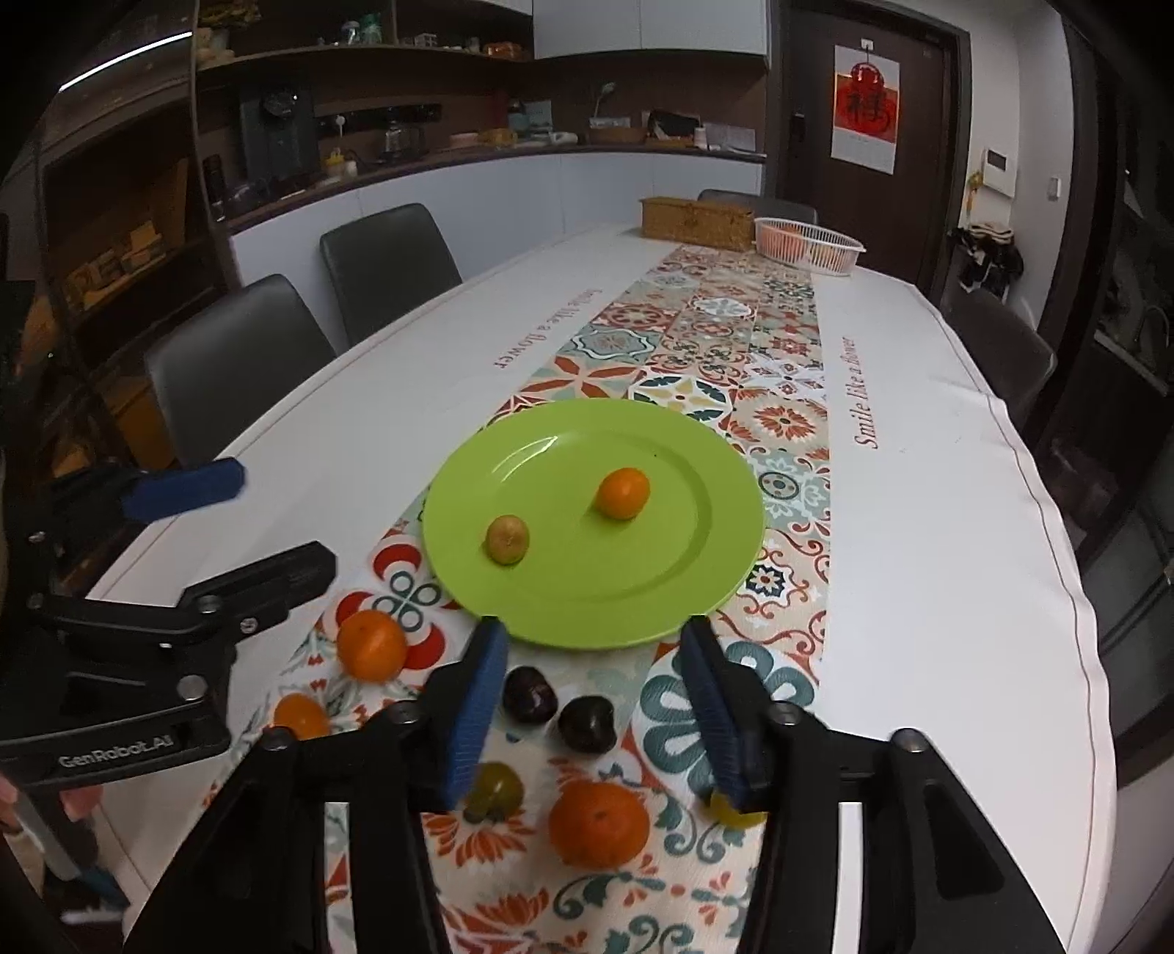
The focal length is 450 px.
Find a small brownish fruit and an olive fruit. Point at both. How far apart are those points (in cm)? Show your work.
Small brownish fruit: at (506, 539), depth ≈ 25.6 cm
Olive fruit: at (495, 792), depth ≈ 16.0 cm
Difference in the image plane ≈ 10.2 cm
Depth difference = 25.6 - 16.0 = 9.6 cm
Distance = √(difference in the image plane² + depth difference²) = √(10.2² + 9.6²) = 14.0 cm
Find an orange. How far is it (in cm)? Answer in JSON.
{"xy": [598, 822], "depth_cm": 14.4}
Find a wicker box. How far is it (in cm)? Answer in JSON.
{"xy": [697, 219], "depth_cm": 85.7}
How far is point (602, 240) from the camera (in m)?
0.918
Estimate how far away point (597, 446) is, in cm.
34.4
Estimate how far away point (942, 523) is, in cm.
28.7
